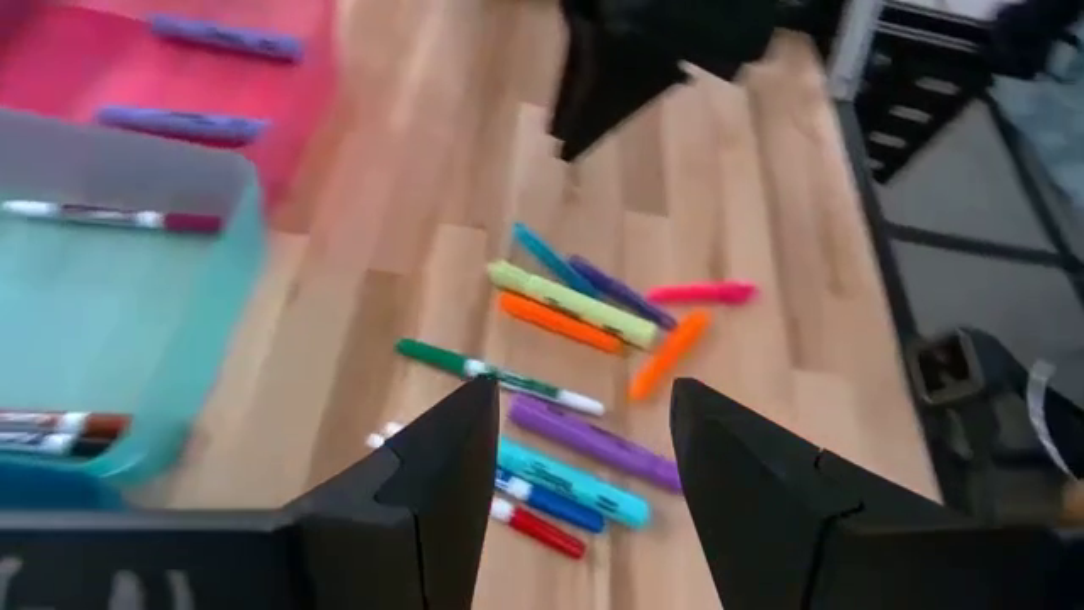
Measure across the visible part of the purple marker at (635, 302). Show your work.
Physical size ≈ 8.8 cm
Endpoints: (569, 261), (674, 326)
Size in pixels = sqrt((674 - 569)^2 + (326 - 261)^2) = 123 px
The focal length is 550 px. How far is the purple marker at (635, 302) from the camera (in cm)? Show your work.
Distance from the camera = focal length * physical size / size in pixels = 550 * 8.8 / 123 = 39.3 cm
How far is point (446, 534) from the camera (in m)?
0.067
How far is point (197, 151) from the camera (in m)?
0.318
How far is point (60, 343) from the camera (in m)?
0.317
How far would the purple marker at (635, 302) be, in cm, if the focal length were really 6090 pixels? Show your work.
Distance from the camera = focal length * physical size / size in pixels = 6090 * 8.8 / 123 = 435.7 cm
